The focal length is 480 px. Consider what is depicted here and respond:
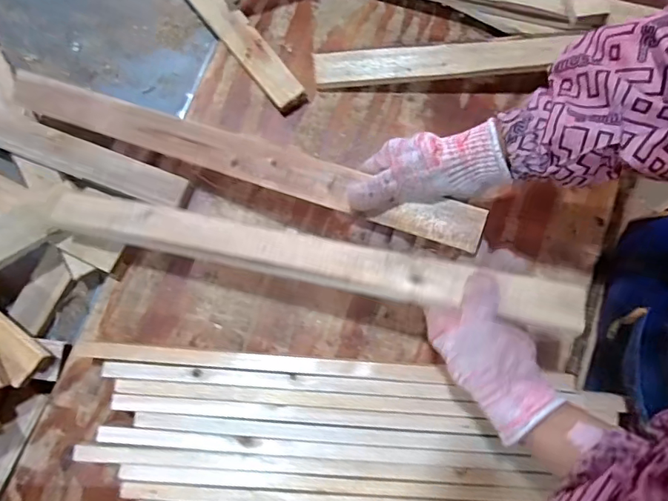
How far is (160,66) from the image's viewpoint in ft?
1.97

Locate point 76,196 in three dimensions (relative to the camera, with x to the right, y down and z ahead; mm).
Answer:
(-251, -53, 488)

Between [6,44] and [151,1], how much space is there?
7.11 inches

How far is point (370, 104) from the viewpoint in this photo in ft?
1.86

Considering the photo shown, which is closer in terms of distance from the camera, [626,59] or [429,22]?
[626,59]

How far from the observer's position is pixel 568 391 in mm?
472

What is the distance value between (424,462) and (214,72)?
1.613 feet

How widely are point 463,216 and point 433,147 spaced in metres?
0.07

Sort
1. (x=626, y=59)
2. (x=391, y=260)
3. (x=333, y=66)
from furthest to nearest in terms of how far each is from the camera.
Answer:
(x=333, y=66)
(x=391, y=260)
(x=626, y=59)

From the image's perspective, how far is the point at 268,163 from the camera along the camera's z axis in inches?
18.35

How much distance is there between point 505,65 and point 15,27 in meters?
0.59

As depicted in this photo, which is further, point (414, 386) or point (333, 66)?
point (333, 66)

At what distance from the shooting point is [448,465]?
464 mm

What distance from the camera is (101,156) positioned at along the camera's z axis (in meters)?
0.54

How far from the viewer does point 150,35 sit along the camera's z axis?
610mm

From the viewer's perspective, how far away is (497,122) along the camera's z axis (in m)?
0.39

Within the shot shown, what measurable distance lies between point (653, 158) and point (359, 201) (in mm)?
231

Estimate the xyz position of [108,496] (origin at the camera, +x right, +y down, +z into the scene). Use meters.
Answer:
(-0.226, 0.249, 0.500)

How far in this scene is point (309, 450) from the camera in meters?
0.47

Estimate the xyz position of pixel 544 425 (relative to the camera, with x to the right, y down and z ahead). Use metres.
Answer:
(0.158, 0.132, 0.354)

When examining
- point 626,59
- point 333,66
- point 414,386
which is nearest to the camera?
point 626,59

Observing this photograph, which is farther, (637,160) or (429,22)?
(429,22)

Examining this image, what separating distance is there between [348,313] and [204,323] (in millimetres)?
156
